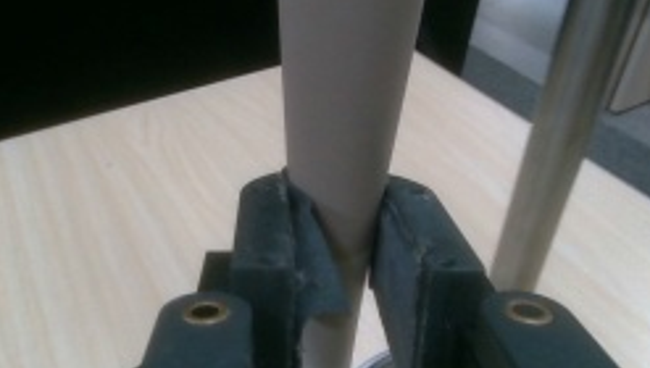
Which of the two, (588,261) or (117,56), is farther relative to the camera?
(117,56)

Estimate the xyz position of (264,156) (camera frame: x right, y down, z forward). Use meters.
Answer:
(-0.059, -0.027, 0.548)

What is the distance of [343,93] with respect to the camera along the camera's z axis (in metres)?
0.079

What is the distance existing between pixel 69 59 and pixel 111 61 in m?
0.063

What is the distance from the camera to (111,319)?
39.4cm

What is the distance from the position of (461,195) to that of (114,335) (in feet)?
1.022

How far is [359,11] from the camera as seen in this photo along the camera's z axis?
7.1 cm

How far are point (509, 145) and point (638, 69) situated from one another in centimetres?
162.1

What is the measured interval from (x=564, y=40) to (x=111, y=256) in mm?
372

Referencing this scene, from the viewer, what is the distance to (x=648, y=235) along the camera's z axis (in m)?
0.490

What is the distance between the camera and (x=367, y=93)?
0.079m

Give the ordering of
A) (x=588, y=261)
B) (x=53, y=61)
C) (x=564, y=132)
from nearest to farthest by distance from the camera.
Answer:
(x=564, y=132) < (x=588, y=261) < (x=53, y=61)

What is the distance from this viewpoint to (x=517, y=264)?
216mm

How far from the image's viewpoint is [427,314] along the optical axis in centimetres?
7.7

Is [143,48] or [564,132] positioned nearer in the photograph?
[564,132]

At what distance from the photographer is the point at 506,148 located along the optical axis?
1.889 ft

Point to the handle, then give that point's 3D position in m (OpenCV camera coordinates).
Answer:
(351, 64), at (0.003, -0.016, 0.076)

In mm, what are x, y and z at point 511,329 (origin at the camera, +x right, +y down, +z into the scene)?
(22, 17, 69)
